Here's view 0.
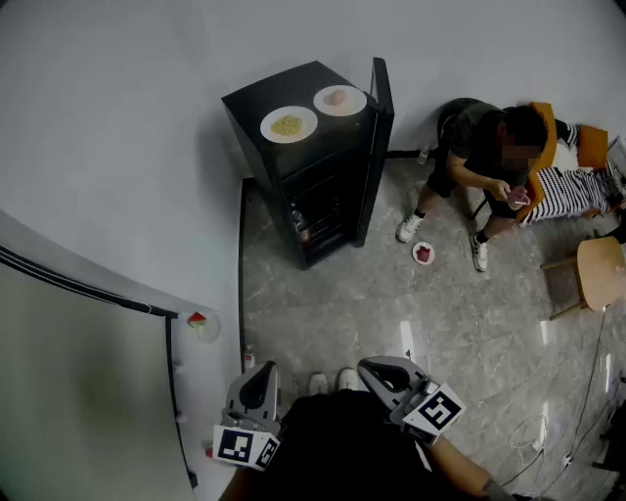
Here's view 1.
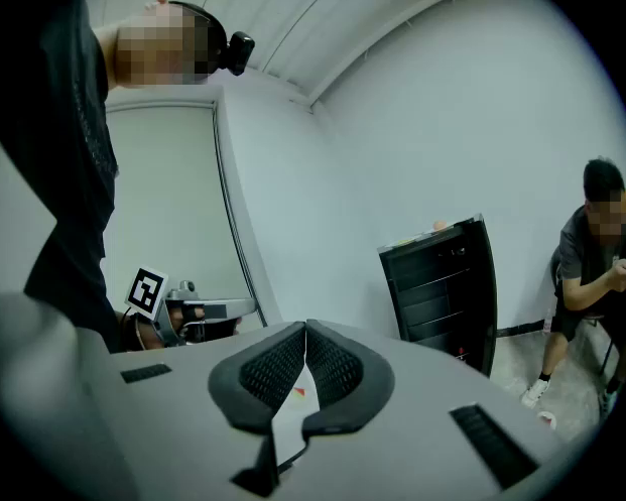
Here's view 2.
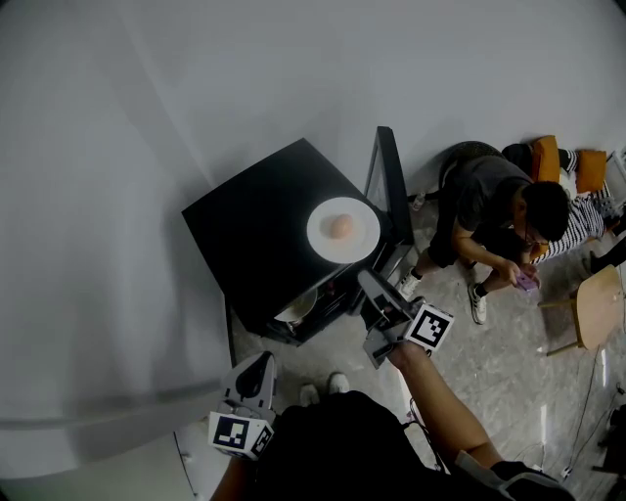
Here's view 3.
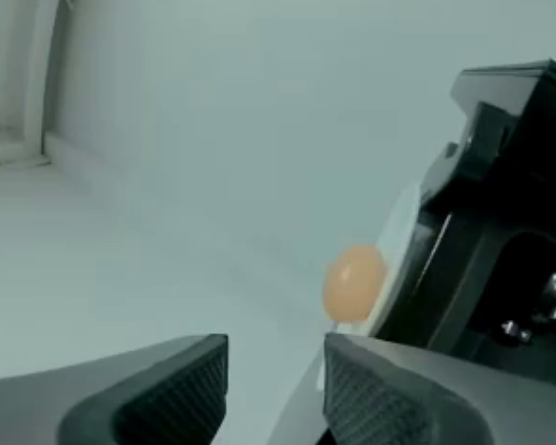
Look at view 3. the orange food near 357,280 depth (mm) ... 180
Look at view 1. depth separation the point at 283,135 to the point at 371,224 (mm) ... 313
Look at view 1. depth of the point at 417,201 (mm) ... 993
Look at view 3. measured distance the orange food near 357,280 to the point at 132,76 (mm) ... 1163
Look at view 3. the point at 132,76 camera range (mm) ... 956
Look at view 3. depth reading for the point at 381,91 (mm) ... 642
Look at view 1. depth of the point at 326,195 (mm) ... 1087
